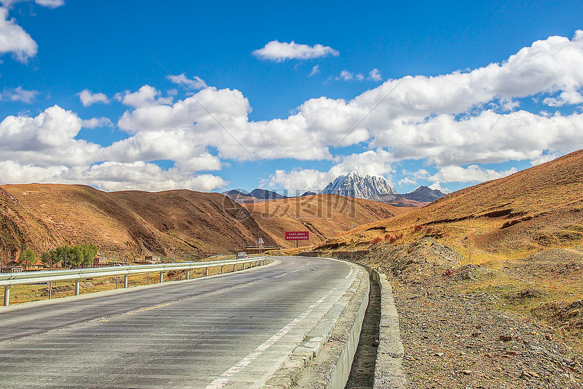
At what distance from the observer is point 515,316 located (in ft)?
29.5

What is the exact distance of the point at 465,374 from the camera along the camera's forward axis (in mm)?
5605

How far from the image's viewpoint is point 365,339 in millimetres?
8484

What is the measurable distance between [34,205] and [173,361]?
7274 cm

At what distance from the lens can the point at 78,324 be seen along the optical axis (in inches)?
324

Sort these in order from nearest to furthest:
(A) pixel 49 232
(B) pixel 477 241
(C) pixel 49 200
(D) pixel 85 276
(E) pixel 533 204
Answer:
(D) pixel 85 276, (B) pixel 477 241, (E) pixel 533 204, (A) pixel 49 232, (C) pixel 49 200

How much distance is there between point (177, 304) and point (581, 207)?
29436mm

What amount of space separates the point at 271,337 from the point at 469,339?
3397 millimetres

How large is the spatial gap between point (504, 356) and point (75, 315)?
8423 millimetres

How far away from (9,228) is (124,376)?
58.4 meters

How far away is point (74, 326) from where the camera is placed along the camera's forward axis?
7930 millimetres

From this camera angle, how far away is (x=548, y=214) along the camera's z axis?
1235 inches

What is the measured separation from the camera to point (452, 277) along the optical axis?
1527 centimetres

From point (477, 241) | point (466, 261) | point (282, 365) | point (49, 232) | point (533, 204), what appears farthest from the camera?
point (49, 232)

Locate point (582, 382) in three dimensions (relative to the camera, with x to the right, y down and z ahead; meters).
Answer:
(3.50, 2.26, 5.27)

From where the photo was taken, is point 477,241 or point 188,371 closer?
point 188,371

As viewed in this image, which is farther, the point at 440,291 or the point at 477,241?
the point at 477,241

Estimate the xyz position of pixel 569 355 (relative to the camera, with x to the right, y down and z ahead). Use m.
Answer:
(4.00, 2.31, 6.30)

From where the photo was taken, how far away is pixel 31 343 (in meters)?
6.59

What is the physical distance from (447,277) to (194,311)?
9780mm

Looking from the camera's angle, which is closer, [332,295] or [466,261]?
[332,295]

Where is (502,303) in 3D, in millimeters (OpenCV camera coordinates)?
(5009, 2573, 10391)

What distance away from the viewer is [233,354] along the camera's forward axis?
18.8ft
